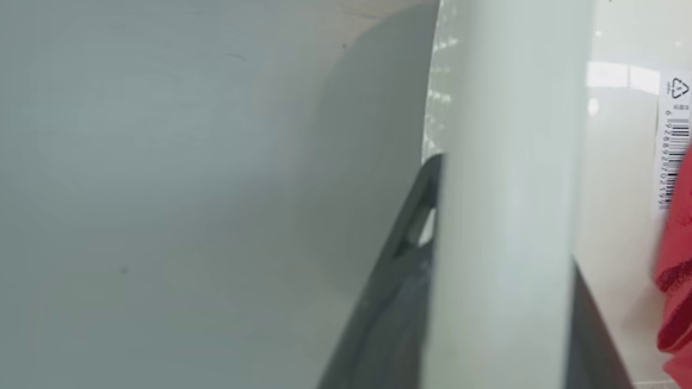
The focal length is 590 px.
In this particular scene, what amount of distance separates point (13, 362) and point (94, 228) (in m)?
0.052

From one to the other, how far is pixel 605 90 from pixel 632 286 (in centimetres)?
7.5

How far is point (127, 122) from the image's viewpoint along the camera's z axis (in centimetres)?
21.8

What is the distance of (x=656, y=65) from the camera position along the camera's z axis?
0.199 metres

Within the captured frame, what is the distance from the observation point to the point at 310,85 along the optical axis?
22.0cm

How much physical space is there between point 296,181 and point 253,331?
0.058 m

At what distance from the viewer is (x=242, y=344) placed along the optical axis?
9.07 inches

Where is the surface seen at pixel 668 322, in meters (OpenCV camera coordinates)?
(0.113, 0.046, 0.190)

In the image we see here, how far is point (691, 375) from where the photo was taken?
0.162 m

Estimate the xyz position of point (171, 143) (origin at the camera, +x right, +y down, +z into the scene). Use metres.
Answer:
(-0.060, -0.018, 0.220)

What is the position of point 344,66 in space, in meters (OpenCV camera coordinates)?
(0.000, -0.048, 0.219)

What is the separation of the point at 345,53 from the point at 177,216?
0.084m

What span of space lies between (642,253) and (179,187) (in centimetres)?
17.0

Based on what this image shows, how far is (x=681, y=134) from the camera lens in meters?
0.197

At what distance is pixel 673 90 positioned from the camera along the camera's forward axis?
198 millimetres

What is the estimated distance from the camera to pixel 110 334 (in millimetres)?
226

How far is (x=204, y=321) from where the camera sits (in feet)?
0.748

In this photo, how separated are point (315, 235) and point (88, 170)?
0.080m
